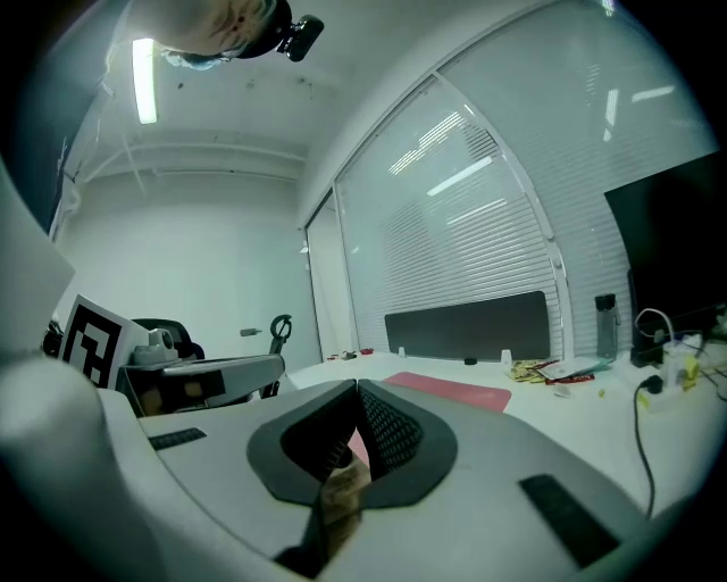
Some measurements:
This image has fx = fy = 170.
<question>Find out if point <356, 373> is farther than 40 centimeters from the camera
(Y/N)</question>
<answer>Y</answer>
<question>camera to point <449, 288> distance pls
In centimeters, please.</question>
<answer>73.6 centimeters</answer>
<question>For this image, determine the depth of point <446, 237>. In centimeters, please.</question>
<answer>73.6 centimeters</answer>
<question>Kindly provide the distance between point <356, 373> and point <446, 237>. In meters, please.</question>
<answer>0.752 meters</answer>
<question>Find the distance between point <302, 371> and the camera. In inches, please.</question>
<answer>31.8 inches</answer>
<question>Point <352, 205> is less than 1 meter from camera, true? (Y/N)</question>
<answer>N</answer>
